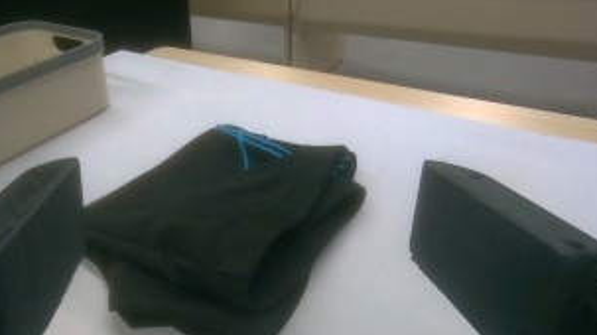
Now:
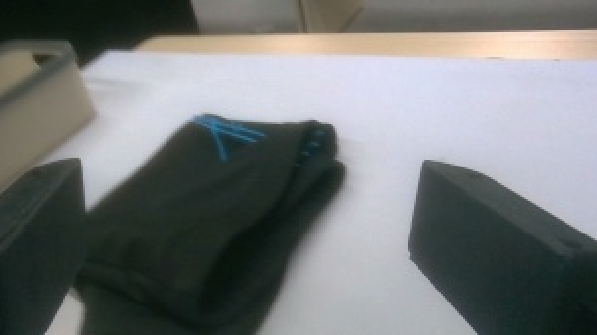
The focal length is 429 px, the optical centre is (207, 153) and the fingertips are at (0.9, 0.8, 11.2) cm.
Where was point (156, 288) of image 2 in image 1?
[198, 271]
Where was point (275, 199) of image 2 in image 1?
[308, 209]
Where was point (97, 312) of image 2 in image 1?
[126, 288]
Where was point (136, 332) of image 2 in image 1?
[172, 310]
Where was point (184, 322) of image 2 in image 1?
[225, 305]
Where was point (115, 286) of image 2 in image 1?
[148, 267]
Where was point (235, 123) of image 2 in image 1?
[262, 137]
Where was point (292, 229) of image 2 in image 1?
[318, 239]
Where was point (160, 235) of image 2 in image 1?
[204, 223]
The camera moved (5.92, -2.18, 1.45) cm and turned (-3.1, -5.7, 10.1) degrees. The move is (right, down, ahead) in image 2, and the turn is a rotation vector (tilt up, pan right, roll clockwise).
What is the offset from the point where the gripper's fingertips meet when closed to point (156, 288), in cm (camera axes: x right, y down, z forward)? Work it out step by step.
Same point in image 1: (198, 271)
Lens distortion: small
With the camera's turn undone = (198, 271) rotated by (3.1, 5.7, -10.1) degrees = (259, 243)
Disparity in x = 259 - 156 = 103 px
Pixels from centre = 259 - 207 = 52 px
Depth = (focal length · move right - pixels from centre · move ahead) / disparity = (429 · 5.92 - 52 · 1.45) / 103 = (2539.68 - 75.4) / 103 = 2464.28 / 103 = 23.9 cm
Right of the camera = (x - centre x) · depth / focal length = (156 - 207) · 23.9 / 429 = -2.8 cm
Down from the camera = (y - centre y) · depth / focal length = (288 - 153) · 23.9 / 429 = 7.5 cm
Offset = (right, down, depth) - fingertips = (-2.8, 7.5, 23.9) - (0.9, 0.8, 11.2) = (-3.7, 6.7, 12.7) cm
Is that point where the fingertips would close? no
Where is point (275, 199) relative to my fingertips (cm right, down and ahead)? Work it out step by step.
Same point in image 1: (308, 209)
Lens distortion: small
With the camera's turn undone = (308, 209) rotated by (3.1, 5.7, -10.1) degrees = (360, 164)
Disparity in x = 360 - 275 = 85 px
Pixels from centre = 360 - 207 = 153 px
Depth = (focal length · move right - pixels from centre · move ahead) / disparity = (429 · 5.92 - 153 · 1.45) / 85 = (2539.68 - 221.85) / 85 = 2317.83 / 85 = 27.3 cm
Right of the camera = (x - centre x) · depth / focal length = (275 - 207) · 27.3 / 429 = 4.3 cm
Down from the camera = (y - centre y) · depth / focal length = (199 - 153) · 27.3 / 429 = 2.9 cm
Offset = (right, down, depth) - fingertips = (4.3, 2.9, 27.3) - (0.9, 0.8, 11.2) = (3.4, 2.1, 16.1) cm
Is that point where the fingertips would close? no
